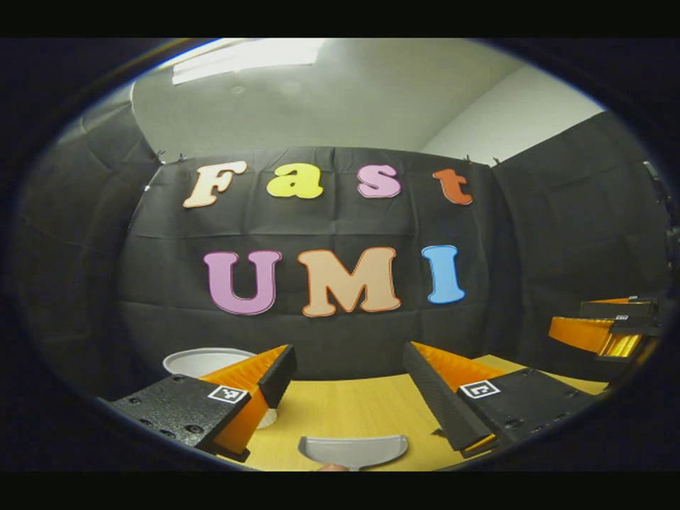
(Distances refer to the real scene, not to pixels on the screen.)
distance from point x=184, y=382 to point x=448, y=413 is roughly 4.5 inches
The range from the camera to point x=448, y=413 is 2.5 inches.
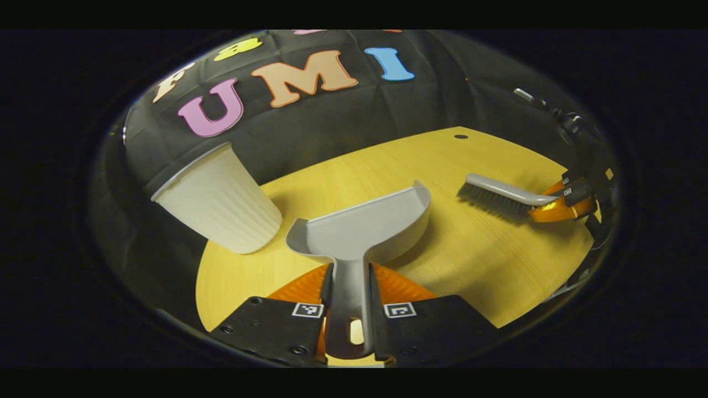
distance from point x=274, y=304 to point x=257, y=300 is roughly 0.4 inches
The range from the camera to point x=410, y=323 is 2.2 inches.
